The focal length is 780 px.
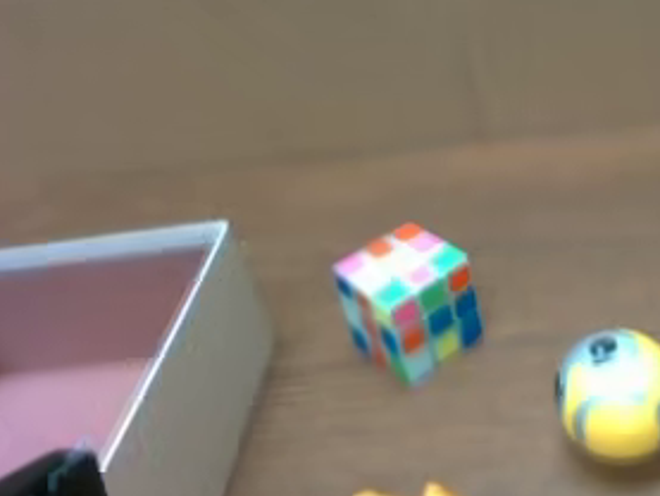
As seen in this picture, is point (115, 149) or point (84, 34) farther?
point (115, 149)

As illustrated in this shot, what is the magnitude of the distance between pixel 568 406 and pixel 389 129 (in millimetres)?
385

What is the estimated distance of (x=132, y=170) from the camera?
0.780m

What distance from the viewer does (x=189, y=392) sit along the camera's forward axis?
374 millimetres

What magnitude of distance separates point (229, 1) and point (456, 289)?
1.168 ft

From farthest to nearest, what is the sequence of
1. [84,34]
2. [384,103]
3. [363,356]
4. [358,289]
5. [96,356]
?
[84,34] > [384,103] > [96,356] > [363,356] > [358,289]

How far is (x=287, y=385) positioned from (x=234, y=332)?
5.1cm

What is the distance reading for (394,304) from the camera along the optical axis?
40.3 cm

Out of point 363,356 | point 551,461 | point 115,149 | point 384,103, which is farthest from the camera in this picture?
point 115,149

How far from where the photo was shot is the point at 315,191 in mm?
652

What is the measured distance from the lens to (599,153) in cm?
58.7

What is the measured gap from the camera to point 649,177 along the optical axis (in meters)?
0.542

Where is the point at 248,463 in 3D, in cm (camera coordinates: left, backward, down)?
(3.9, -41.7, 11.1)

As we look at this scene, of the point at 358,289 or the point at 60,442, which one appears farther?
the point at 60,442

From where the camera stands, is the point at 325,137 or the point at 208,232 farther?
the point at 325,137

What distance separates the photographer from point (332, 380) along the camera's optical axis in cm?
45.2

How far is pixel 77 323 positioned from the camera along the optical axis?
49.9cm

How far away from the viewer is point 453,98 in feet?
2.100

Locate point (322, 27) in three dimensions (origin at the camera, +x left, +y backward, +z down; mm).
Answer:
(4, -639, -182)

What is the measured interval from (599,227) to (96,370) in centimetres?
33.8

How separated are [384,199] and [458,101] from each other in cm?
10.9

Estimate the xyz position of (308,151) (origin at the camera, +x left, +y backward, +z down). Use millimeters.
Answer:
(17, -711, -88)

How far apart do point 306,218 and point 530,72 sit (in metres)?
0.215
